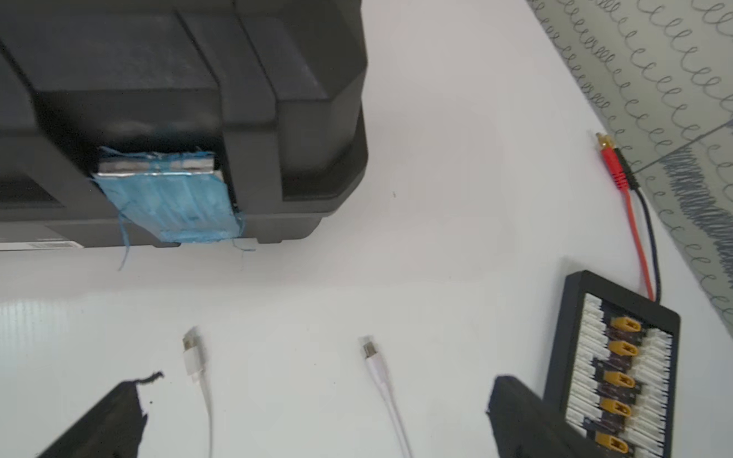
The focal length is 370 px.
Question: Please tell me the depth of the point at column 232, row 212 as seen from the camera. Answer in a sentence.
Answer: The range from the camera to the point at column 232, row 212 is 15.7 cm.

Question: Give me the direct distance from the point at column 183, row 358 to the point at column 232, row 212. Reply in plain English.
Answer: Straight-line distance, the point at column 183, row 358 to the point at column 232, row 212: 13.0 cm.

Question: distance camera the point at column 519, row 272
Answer in a sentence.
Answer: In this image, the depth of the point at column 519, row 272 is roughly 30.0 cm.

